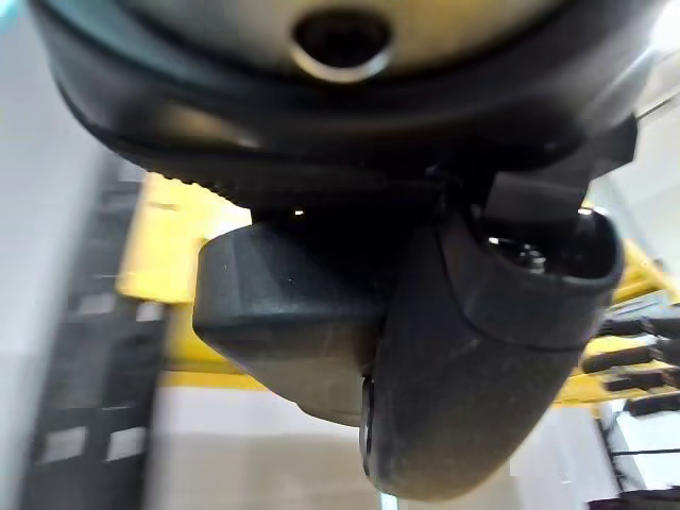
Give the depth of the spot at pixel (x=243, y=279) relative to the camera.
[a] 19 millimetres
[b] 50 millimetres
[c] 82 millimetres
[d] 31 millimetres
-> c
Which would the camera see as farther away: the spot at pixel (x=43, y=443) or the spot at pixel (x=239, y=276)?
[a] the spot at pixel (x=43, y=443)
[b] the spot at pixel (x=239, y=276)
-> a
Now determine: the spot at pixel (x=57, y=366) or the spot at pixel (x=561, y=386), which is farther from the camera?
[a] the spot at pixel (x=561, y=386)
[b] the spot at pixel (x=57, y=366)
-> b
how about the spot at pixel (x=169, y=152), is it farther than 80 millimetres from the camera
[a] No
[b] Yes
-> a
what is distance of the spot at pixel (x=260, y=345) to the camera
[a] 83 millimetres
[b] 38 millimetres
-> a
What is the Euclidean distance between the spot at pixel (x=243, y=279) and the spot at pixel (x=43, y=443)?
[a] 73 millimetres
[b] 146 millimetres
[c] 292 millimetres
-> b
